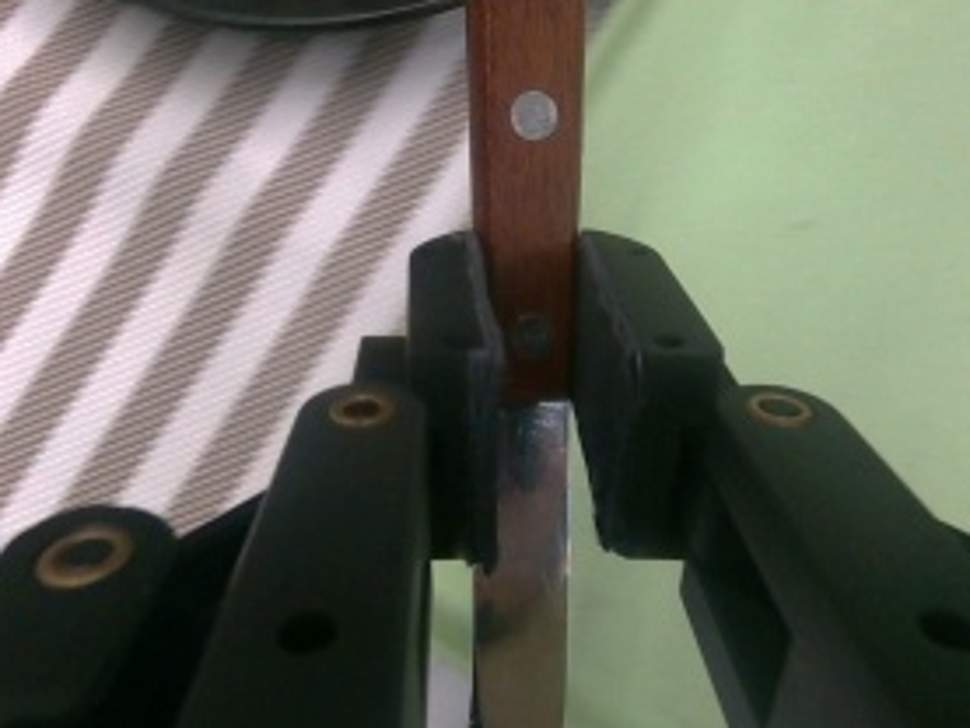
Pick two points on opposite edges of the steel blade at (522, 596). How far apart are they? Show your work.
Actual span: about 1.3 cm
Endpoints: (473, 595), (564, 598)
Apparent span = sqrt((564 - 473)^2 + (598 - 595)^2) = 91 px
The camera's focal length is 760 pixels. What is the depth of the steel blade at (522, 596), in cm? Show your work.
Depth = focal length * actual span / apparent span = 760 * 1.3 / 91 = 10.9 cm
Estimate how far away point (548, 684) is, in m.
0.113
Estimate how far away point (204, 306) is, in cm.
18.2
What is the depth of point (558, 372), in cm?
10.4
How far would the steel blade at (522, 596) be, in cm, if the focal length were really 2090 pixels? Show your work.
Depth = focal length * actual span / apparent span = 2090 * 1.3 / 91 = 29.9 cm
